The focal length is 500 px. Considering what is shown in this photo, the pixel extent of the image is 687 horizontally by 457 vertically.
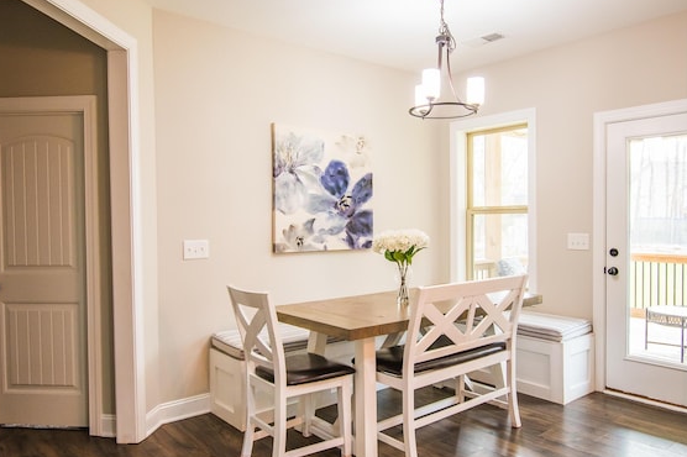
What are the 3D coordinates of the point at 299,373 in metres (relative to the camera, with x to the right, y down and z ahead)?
(-0.21, 0.71, 2.48)

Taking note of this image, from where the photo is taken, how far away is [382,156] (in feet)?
14.3

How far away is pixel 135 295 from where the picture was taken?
294 cm

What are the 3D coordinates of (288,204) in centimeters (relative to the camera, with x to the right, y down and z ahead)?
(-40, -18, 374)

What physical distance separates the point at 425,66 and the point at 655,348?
9.31 feet

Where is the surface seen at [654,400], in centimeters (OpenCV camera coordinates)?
(211, 117, 332)

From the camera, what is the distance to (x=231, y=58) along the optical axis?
3507mm

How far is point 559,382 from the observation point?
11.0ft

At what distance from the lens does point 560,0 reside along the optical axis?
3.02 meters

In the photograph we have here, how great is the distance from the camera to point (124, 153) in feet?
9.58

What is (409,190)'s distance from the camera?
454 cm

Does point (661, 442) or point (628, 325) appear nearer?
point (661, 442)

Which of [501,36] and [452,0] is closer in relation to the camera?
[452,0]

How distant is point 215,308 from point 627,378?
291 cm

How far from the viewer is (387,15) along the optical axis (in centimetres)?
330

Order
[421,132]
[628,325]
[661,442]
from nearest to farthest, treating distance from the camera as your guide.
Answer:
[661,442] → [628,325] → [421,132]

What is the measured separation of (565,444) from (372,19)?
285cm

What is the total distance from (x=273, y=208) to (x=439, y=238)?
178 centimetres

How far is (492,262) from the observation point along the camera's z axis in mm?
4457

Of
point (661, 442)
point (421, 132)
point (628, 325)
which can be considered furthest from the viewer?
point (421, 132)

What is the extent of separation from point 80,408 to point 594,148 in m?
3.84

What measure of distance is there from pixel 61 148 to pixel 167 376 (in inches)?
59.9

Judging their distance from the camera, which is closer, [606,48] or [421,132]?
[606,48]
